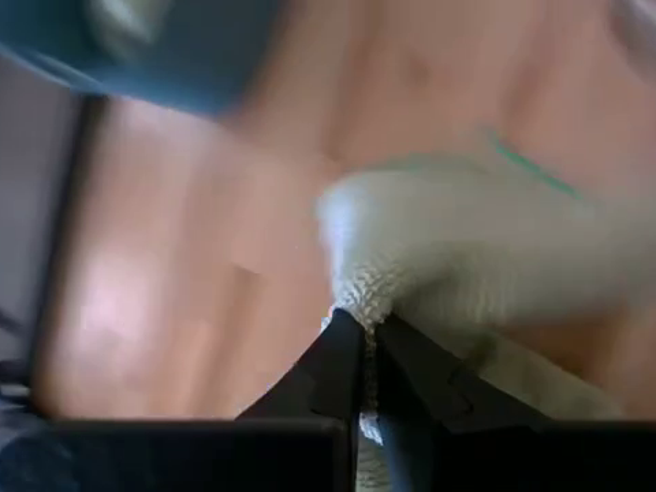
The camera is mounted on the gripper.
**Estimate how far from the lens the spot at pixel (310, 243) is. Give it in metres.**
Somewhere near 0.321 m.

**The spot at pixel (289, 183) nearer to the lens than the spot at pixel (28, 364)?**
Yes

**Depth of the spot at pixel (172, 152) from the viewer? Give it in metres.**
0.377 m or so.

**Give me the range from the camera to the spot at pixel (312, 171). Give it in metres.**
Close to 0.322 m.

